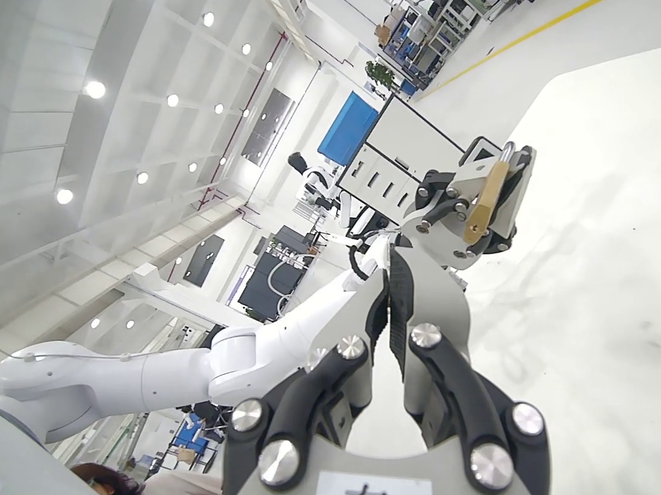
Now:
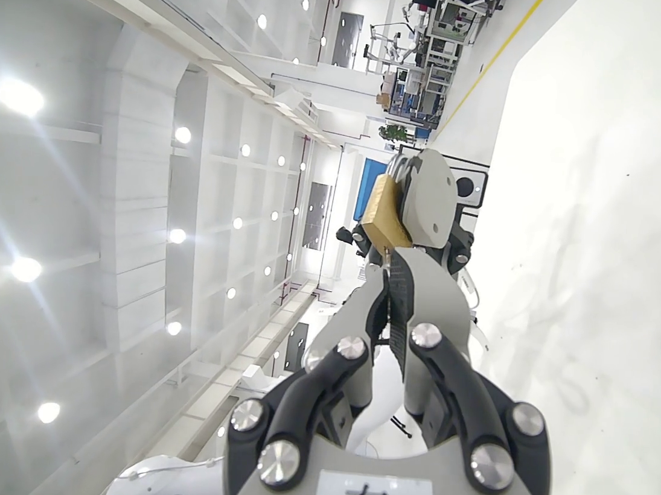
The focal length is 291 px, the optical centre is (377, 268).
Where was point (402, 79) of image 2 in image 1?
[410, 22]
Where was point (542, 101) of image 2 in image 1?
[569, 122]
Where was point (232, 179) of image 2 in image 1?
[182, 46]
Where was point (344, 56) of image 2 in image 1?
out of view
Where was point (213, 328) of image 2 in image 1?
[112, 211]
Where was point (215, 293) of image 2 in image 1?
[122, 171]
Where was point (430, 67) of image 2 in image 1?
[441, 23]
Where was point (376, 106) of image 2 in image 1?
[372, 36]
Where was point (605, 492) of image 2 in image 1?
hidden
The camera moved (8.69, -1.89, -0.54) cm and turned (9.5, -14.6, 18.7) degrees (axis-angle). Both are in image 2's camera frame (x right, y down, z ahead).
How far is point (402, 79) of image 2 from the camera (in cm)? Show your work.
Match in image 1: (410, 22)
Lens distortion: too large to triangulate
Depth: about 548.8 cm
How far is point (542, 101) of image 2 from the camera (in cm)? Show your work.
Match in image 1: (569, 122)
Lens distortion: small
Corrected for the turn = (569, 122) rotated by (-9.5, 14.6, -18.7) degrees = (610, 85)
Shift in x = 610 - 542 = 68 px
Pixels from centre = 610 - 377 = 233 px
Depth = (focal length * move right - pixels from centre * move ahead) / shift = (291 * 8.69 - 233 * (-0.54)) / 68 = (2528.79 - (-125.82)) / 68 = 2654.61 / 68 = 39.0 cm
